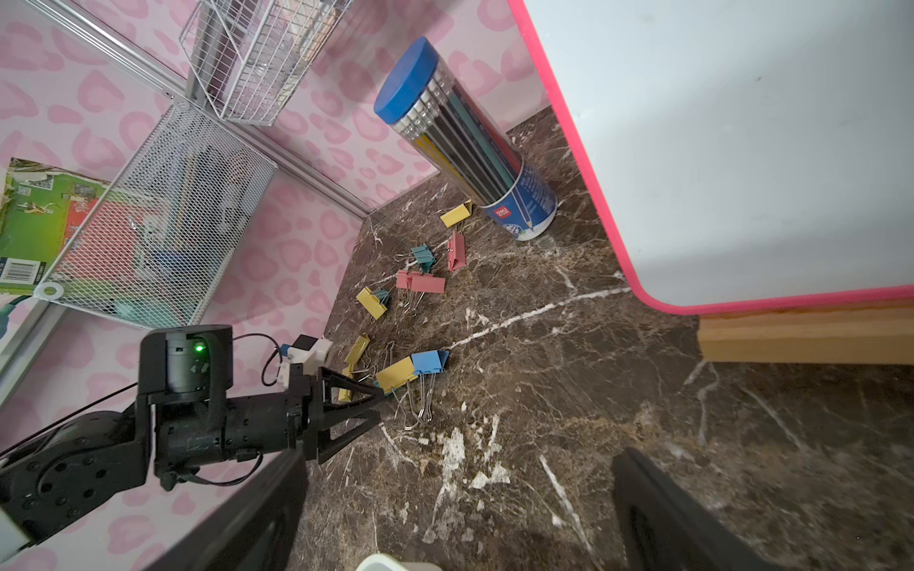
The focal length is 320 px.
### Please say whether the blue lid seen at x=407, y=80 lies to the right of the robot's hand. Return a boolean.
False

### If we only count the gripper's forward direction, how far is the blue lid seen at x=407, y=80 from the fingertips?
216 millimetres

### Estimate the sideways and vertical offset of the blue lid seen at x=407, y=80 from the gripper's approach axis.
Left by 37 millimetres, up by 110 millimetres

